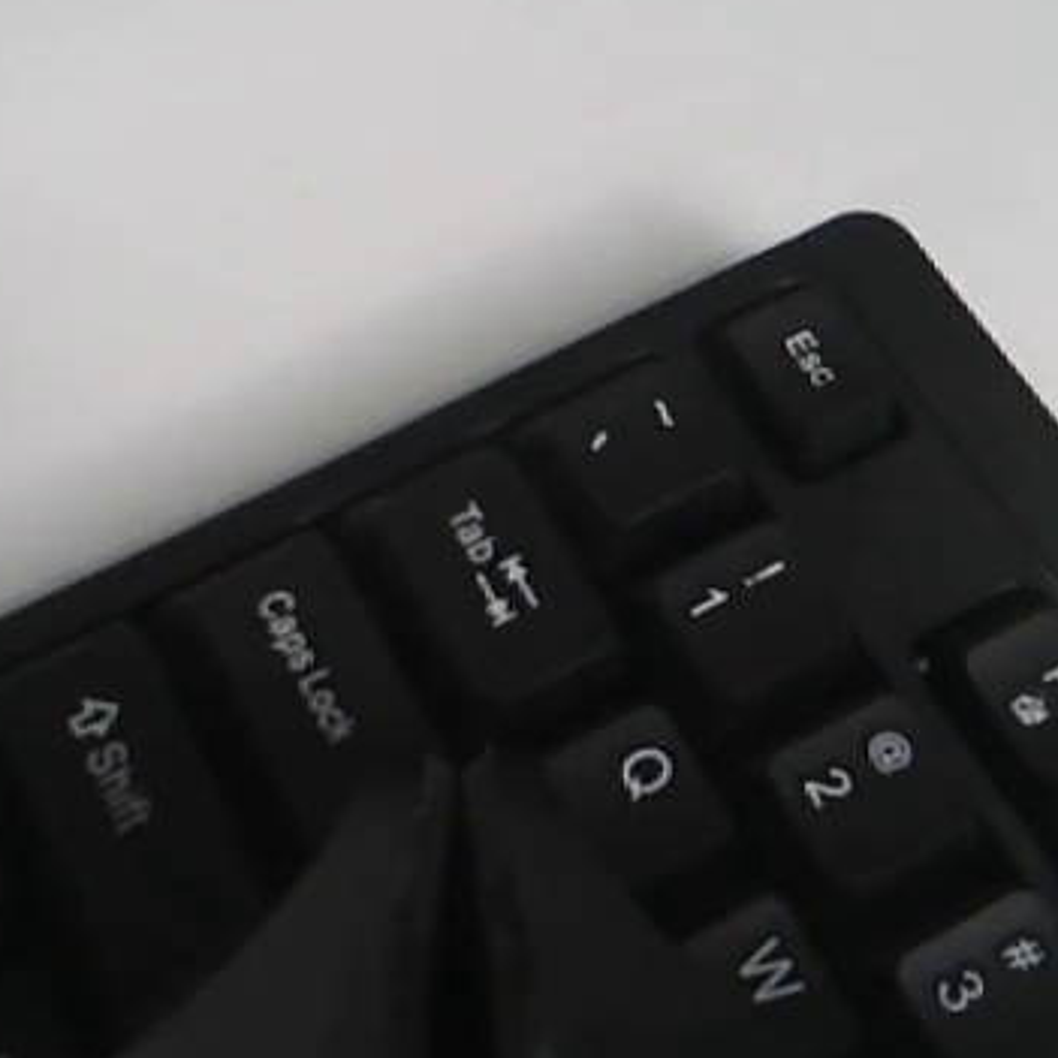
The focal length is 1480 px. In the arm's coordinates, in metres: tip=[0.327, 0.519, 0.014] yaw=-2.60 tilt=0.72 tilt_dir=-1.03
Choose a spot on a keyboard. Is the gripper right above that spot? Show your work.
Keyboard: pixel (761, 562)
Spot straight below the gripper: (446, 964)
Error right in the image ≈ 0.028 m
Error up in the image ≈ 0.035 m
Image right, in the arm's axes = (cos(yaw), sin(yaw)) = (cos(-2.60), sin(-2.60)) = (-0.857, -0.516)
Image up, in the arm's axes = (-sin(yaw), cos(yaw)) = (0.516, -0.857)
Move = error right × image right + error up × image up = 0.028 × (-0.857, -0.516) + 0.035 × (0.516, -0.857) = (-0.006, -0.044) m
Target = tip + move = (0.327, 0.519) + (-0.006, -0.044) = (0.321, 0.475) m
Distance to move = √((-0.006)² + (-0.044)²) = 0.044 m
Lined up (within 0.02 m)? 0.044 ≥ 0.02, so no
